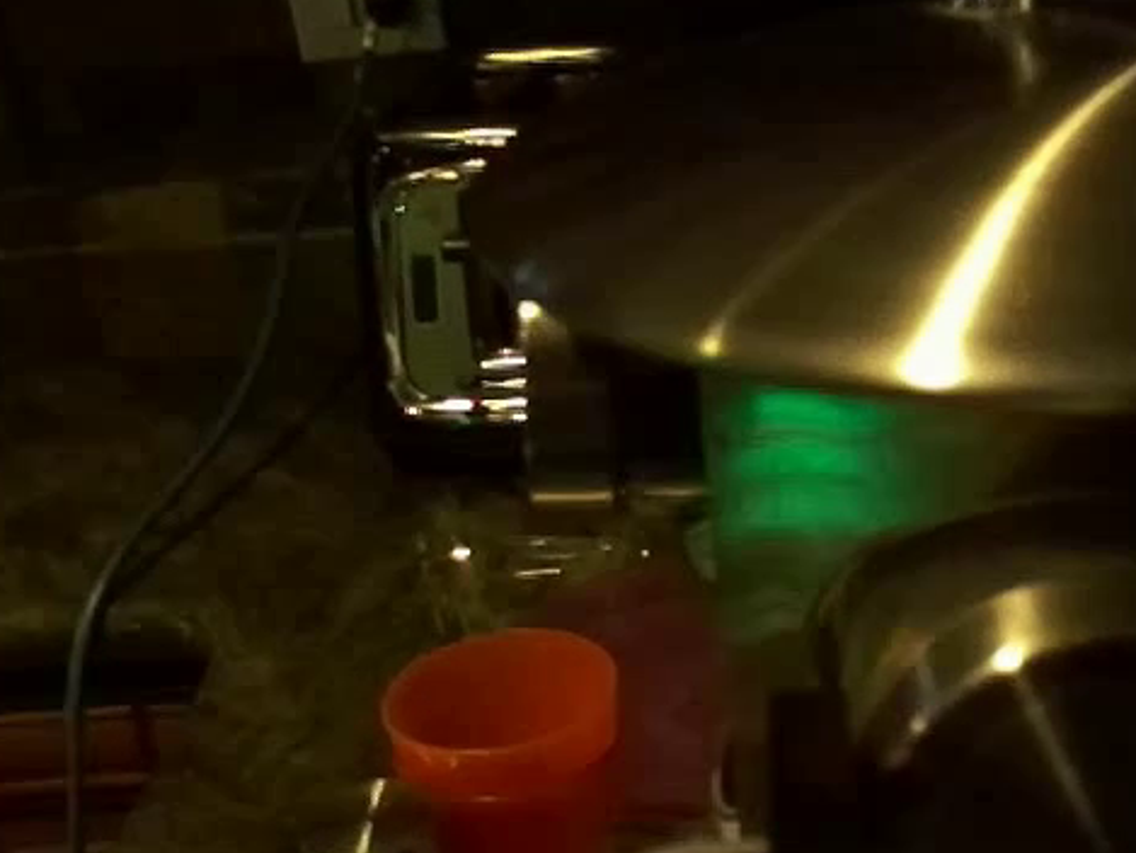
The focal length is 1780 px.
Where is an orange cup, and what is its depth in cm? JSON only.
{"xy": [500, 708], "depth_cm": 59.0}
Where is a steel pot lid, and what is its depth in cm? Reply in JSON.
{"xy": [1112, 253], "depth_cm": 16.9}
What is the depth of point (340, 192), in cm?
141.1
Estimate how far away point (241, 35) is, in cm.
136.2
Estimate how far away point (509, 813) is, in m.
0.555
